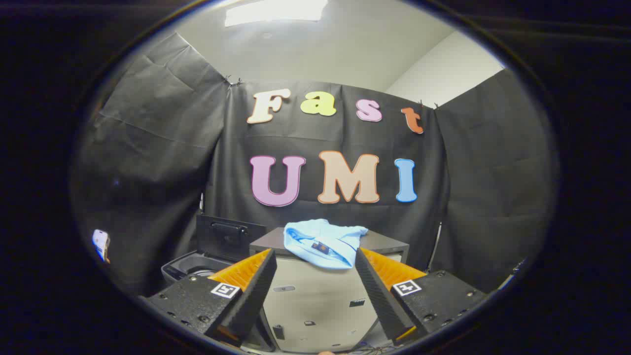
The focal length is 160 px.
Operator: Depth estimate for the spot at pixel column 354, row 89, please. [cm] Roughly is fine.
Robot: about 92 cm
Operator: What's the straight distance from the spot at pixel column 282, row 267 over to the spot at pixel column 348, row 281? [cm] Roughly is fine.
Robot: about 16 cm
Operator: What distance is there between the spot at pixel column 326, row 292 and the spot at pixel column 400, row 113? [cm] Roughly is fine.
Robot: about 116 cm
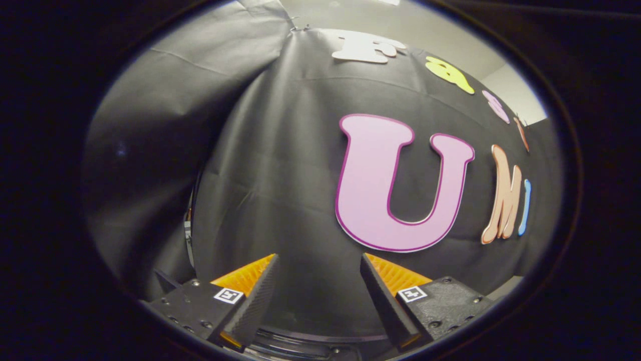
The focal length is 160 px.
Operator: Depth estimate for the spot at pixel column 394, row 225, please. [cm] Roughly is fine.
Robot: about 29 cm
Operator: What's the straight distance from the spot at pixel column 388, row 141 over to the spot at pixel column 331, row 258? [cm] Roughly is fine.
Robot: about 29 cm
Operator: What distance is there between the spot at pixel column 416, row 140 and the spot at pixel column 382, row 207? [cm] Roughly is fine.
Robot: about 18 cm
